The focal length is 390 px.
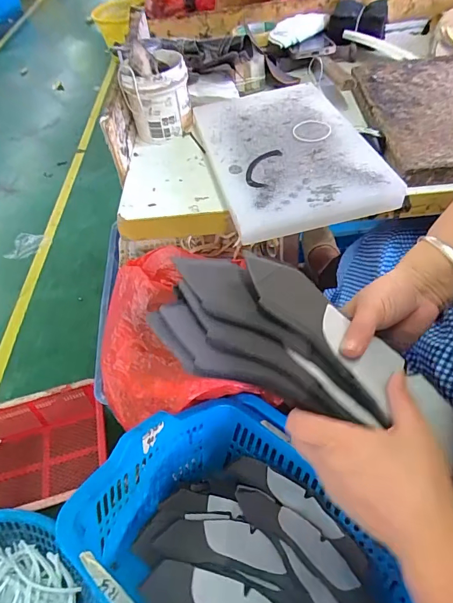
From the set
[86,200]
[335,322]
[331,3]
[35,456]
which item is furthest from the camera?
[86,200]

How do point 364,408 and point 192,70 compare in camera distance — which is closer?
point 364,408

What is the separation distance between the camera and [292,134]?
0.53 metres

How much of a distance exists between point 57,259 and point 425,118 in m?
1.36

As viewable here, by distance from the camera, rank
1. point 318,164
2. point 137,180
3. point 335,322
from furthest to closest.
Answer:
point 137,180 → point 318,164 → point 335,322

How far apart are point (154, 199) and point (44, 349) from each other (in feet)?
3.17

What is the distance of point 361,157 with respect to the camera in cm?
48.5

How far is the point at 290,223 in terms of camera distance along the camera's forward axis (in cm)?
44.2

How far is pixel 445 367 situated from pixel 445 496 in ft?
0.51

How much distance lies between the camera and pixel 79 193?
176.6cm

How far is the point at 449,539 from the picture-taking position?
22.9 cm

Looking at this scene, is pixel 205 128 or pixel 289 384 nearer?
pixel 289 384

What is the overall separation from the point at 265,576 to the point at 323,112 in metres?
0.73

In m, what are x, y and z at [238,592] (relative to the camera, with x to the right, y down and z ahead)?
(0.019, 0.460, 0.624)

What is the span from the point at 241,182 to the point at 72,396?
84.0cm

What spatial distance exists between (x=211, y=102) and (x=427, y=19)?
0.53 m

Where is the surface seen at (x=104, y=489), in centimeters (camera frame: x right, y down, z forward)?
(-19.1, 29.5, 61.8)

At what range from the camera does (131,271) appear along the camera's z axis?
915mm

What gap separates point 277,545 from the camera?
677 millimetres

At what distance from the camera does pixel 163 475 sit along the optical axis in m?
0.78

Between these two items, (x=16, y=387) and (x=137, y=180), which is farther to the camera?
(x=16, y=387)

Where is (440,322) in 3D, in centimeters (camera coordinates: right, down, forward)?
(20.4, 2.0, 37.7)

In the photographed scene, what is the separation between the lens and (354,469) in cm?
25.8
